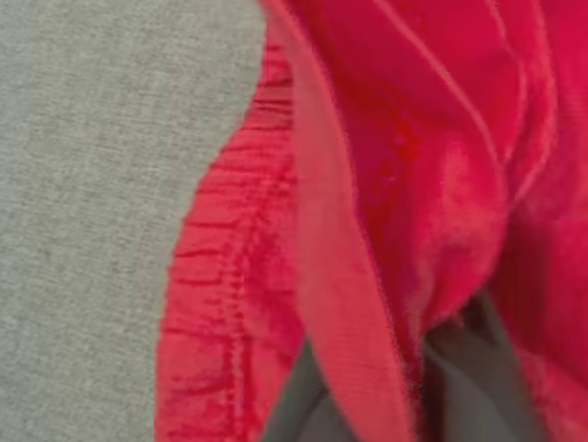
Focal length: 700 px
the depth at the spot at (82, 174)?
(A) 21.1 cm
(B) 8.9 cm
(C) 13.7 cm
(A) 21.1 cm
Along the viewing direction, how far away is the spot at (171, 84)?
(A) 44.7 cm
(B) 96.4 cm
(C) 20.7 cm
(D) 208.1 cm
(C) 20.7 cm
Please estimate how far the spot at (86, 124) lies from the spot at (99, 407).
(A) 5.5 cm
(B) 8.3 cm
(B) 8.3 cm
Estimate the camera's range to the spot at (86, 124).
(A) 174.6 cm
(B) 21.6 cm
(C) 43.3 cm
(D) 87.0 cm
(B) 21.6 cm
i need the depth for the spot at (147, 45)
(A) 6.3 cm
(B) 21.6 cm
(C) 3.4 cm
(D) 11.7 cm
(B) 21.6 cm
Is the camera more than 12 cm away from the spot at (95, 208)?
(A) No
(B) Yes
(B) Yes
